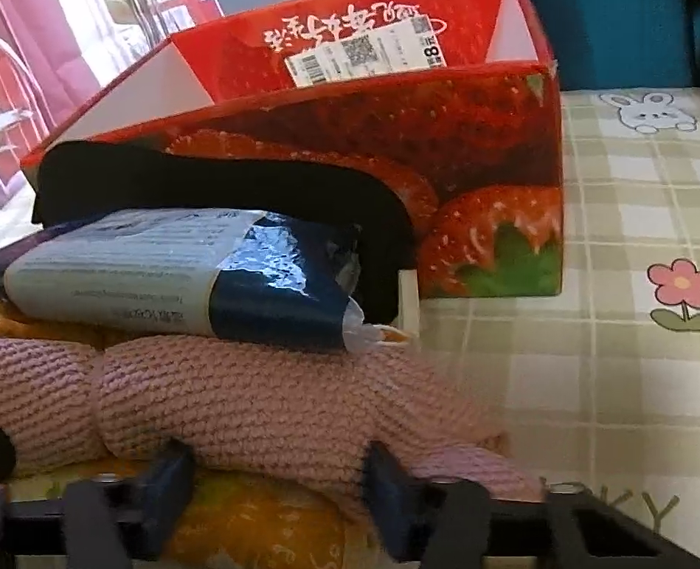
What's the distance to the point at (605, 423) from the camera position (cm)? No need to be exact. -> Estimated at 22 cm.
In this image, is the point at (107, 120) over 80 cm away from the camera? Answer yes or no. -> no
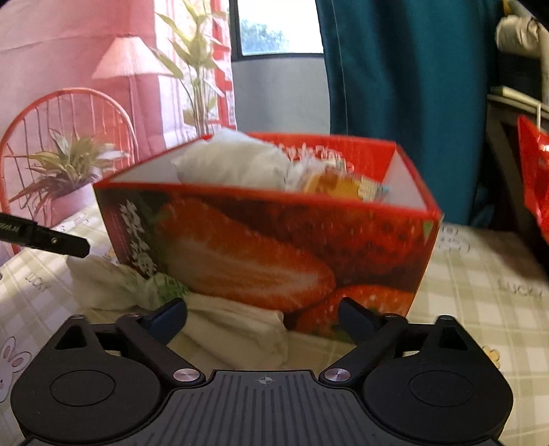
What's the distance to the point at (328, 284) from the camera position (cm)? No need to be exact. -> Estimated at 17 cm.
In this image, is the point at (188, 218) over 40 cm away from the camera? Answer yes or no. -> no
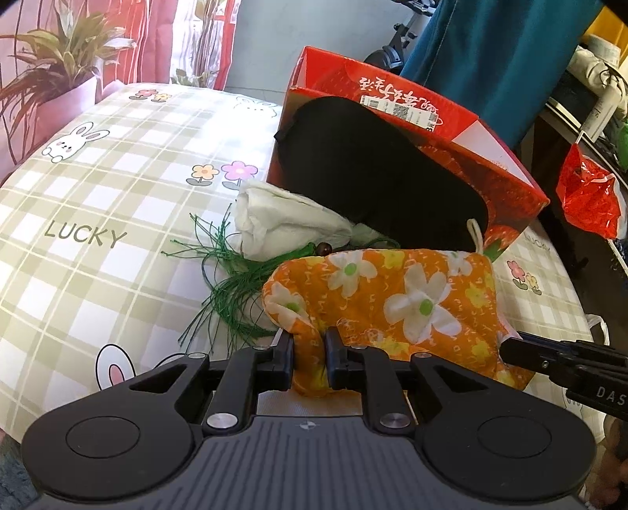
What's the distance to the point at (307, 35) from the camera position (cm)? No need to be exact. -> Estimated at 148 cm.
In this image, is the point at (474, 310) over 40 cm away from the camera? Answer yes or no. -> no
